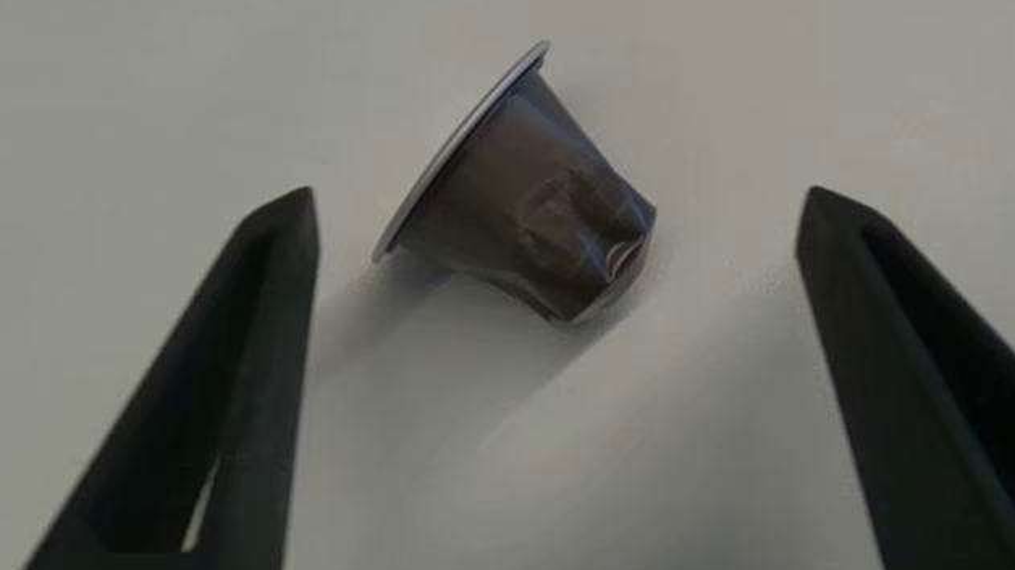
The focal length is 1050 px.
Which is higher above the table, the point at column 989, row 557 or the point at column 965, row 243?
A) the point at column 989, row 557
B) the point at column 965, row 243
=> A
